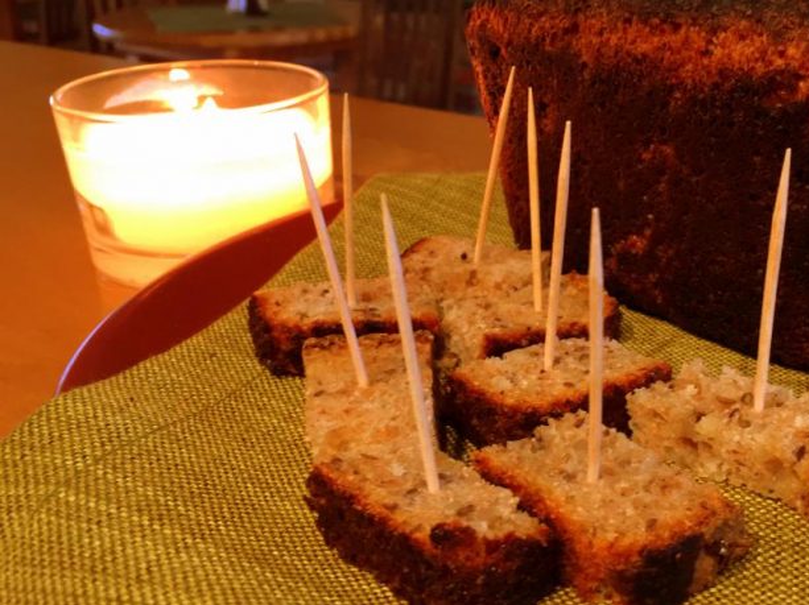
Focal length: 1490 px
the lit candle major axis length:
67 millimeters
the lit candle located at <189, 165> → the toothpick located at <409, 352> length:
132 millimeters
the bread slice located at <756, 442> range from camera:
290 millimeters
